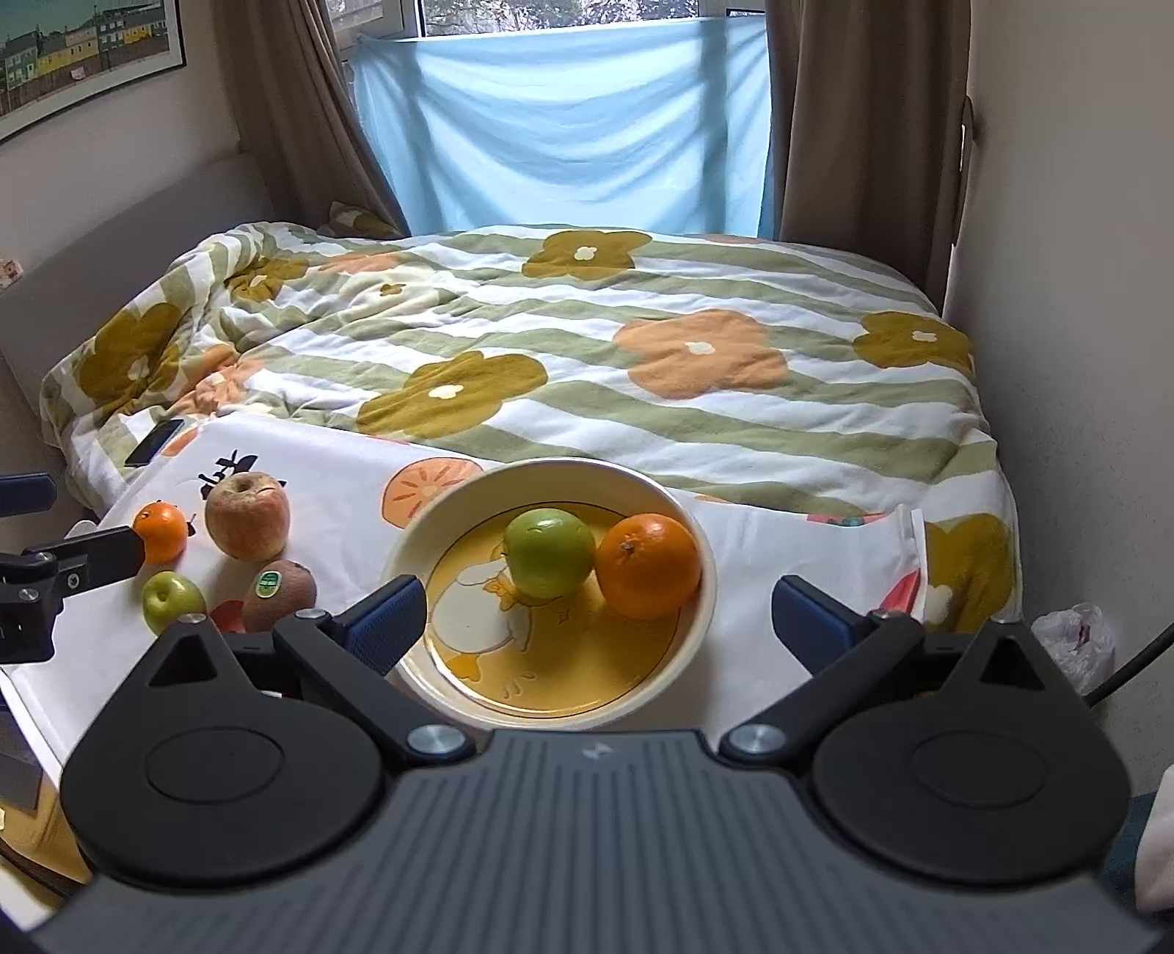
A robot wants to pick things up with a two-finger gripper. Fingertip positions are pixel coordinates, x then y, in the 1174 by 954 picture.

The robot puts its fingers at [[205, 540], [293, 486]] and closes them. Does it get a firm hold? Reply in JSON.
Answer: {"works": true}

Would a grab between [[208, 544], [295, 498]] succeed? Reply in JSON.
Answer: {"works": true}

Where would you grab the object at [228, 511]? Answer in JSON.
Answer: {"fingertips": [[208, 553], [293, 488]]}

